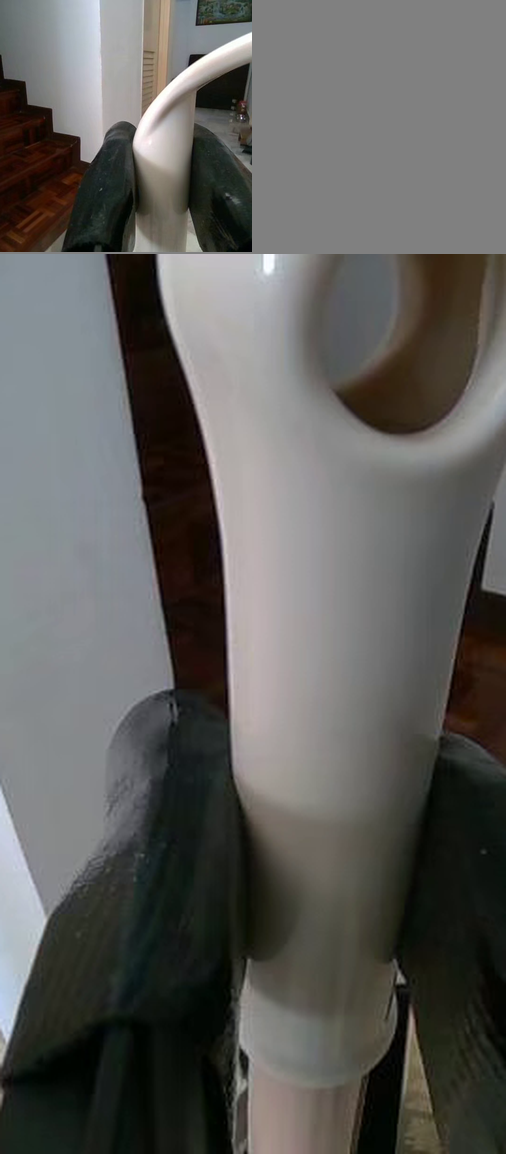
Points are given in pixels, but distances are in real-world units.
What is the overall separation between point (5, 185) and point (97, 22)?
834 millimetres

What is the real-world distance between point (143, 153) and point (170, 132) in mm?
11

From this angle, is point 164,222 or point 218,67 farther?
point 164,222

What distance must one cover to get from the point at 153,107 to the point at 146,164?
1.9 cm

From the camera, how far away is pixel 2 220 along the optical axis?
0.90 m

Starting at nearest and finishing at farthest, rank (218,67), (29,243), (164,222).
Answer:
(218,67) → (164,222) → (29,243)

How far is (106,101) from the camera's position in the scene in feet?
3.74

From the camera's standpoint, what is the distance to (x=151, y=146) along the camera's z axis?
0.07 m

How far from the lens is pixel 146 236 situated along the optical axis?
80mm

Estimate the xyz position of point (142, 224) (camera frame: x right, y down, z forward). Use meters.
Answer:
(0.006, 0.037, 0.079)

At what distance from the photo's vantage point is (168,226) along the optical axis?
0.08m

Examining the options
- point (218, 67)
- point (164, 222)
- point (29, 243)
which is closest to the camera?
point (218, 67)

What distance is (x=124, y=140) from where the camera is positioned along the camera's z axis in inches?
2.88

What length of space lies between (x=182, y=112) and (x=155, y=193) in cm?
2.9

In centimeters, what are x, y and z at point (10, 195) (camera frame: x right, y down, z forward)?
(-51.2, 30.9, 93.9)

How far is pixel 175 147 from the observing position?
65 millimetres

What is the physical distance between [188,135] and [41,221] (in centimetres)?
100.3

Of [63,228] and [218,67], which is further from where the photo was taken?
[63,228]

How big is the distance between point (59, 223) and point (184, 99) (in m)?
1.02

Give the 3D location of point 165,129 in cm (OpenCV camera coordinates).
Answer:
(1.2, 0.1, 6.4)

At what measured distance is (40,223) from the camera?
0.90m

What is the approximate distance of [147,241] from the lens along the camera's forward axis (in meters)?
0.08

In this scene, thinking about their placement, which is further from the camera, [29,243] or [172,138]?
[29,243]
